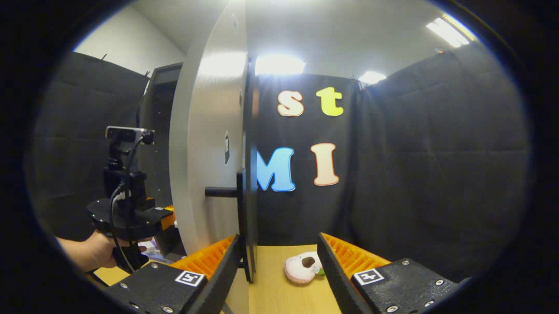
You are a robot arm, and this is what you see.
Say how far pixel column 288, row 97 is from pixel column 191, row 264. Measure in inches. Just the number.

43.5

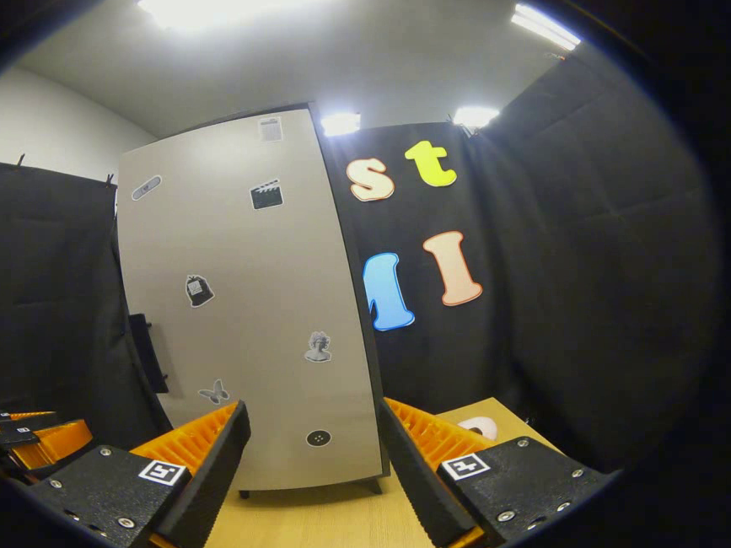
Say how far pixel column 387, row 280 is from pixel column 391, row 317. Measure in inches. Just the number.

5.4

